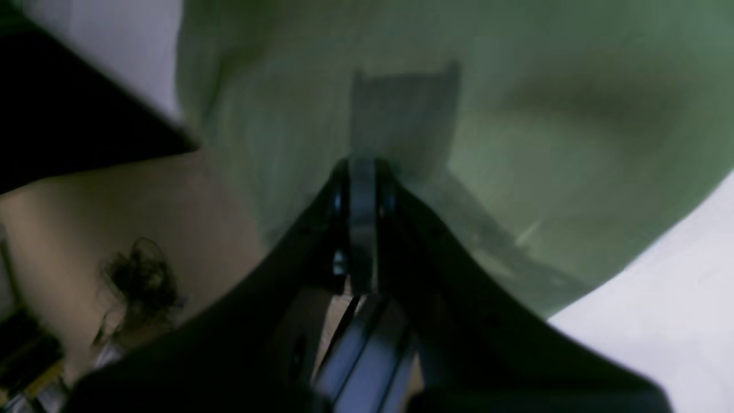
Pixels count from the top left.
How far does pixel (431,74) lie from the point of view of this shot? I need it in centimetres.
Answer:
14.0
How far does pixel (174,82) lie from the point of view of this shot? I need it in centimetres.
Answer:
20.1
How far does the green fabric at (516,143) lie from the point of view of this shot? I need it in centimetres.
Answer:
13.9
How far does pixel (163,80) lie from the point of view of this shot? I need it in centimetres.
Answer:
20.5
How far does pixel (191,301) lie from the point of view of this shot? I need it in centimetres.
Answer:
176.9
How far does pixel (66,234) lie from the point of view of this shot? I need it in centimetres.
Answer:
201.0
